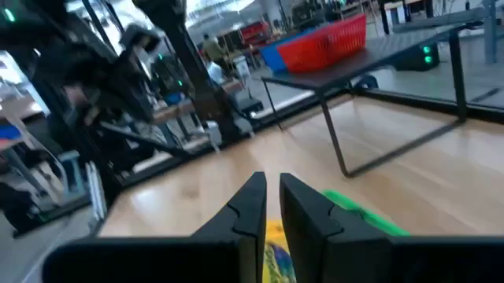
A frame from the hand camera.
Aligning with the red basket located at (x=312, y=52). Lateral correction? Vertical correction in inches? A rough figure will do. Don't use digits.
Right: four inches / up: two inches
